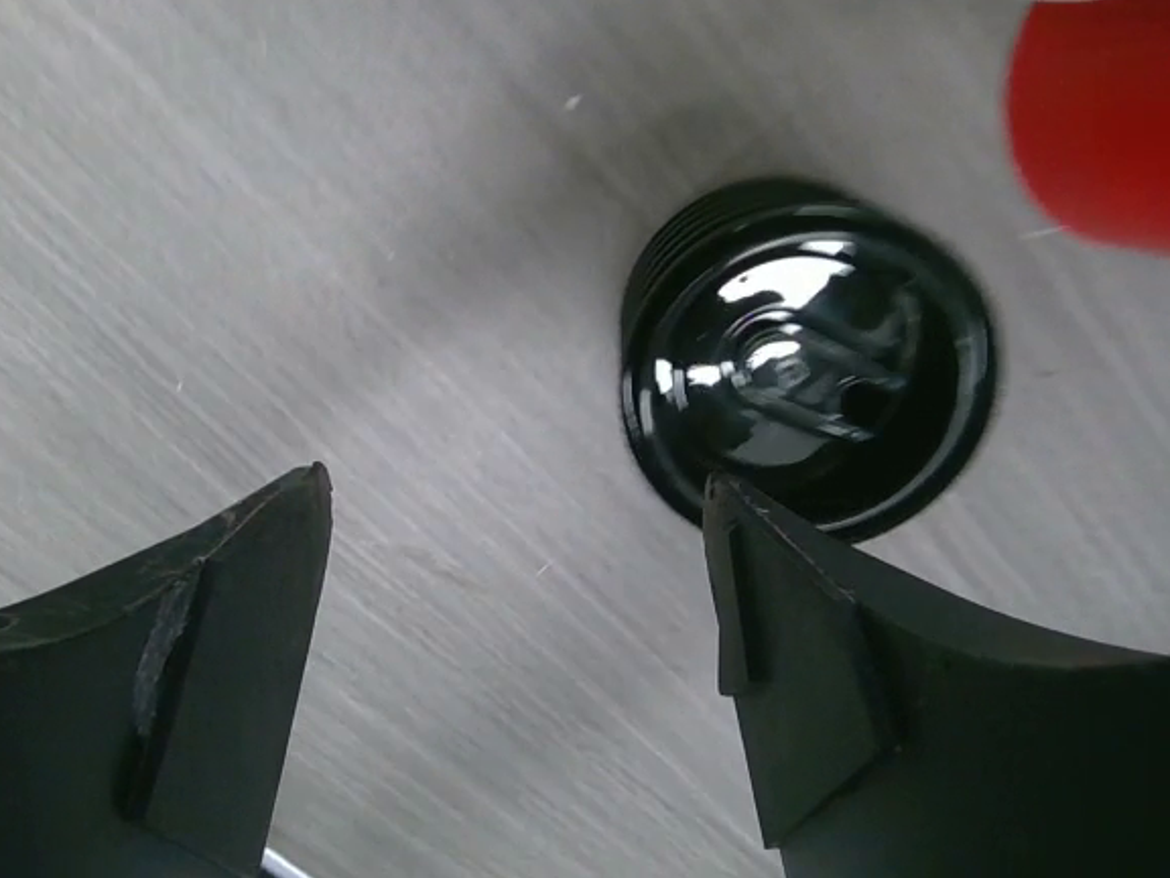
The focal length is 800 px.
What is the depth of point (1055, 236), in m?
0.26
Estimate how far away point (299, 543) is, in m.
0.13
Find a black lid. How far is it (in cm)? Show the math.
Location: (807, 348)
Opposite edges: (621, 338), (995, 378)
Span in the image = sqrt((995 - 621)^2 + (378 - 338)^2) = 376 px
Real span: about 8.9 cm
Depth = focal length * real span / span in the image = 800 * 8.9 / 376 = 18.9 cm
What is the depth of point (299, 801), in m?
0.33
